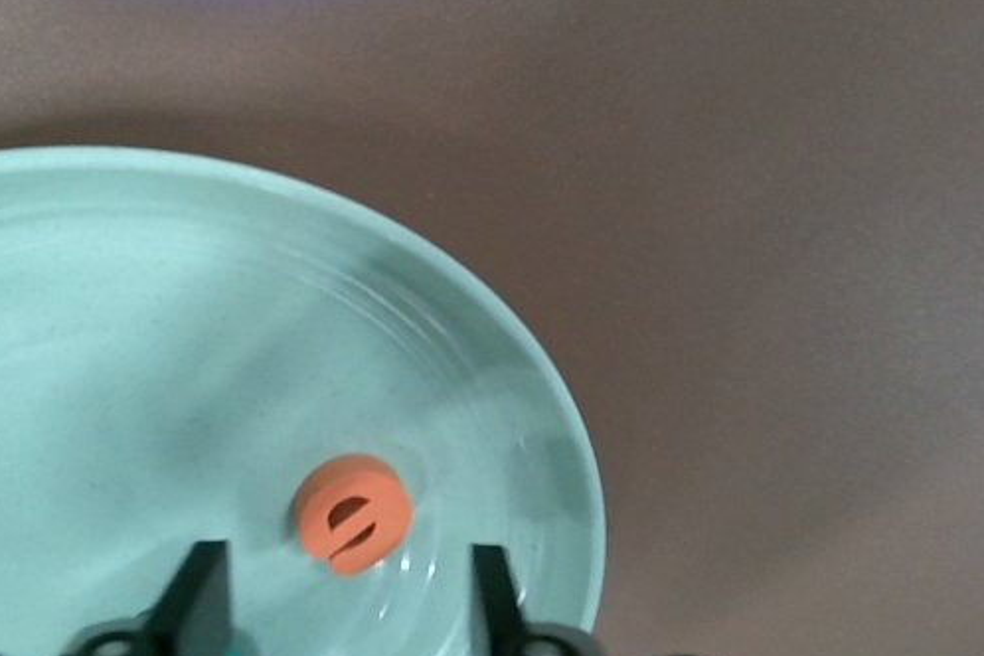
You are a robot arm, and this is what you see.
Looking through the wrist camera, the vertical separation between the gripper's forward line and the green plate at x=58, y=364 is 0.051 m up.
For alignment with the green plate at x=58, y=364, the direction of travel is left.
